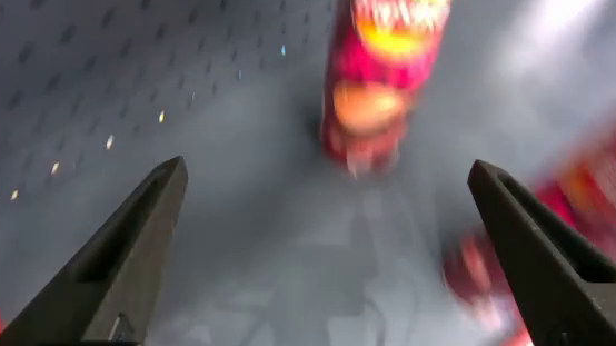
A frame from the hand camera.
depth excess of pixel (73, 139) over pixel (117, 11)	4.6 cm.
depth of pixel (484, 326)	23.7 cm.
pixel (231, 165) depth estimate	30.3 cm.
